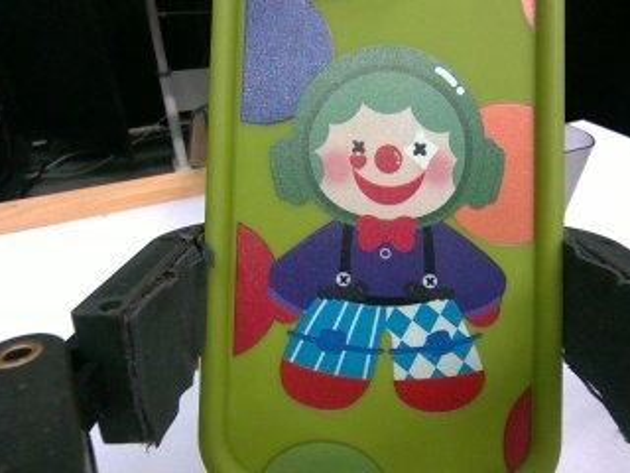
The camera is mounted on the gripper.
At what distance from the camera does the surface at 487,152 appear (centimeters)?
The camera sees the surface at 487,152 at a depth of 8.3 centimeters.
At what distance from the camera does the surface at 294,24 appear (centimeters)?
The camera sees the surface at 294,24 at a depth of 8.6 centimeters.
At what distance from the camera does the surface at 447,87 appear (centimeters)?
The camera sees the surface at 447,87 at a depth of 8.3 centimeters.
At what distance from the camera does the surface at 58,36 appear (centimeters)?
The camera sees the surface at 58,36 at a depth of 140.4 centimeters.
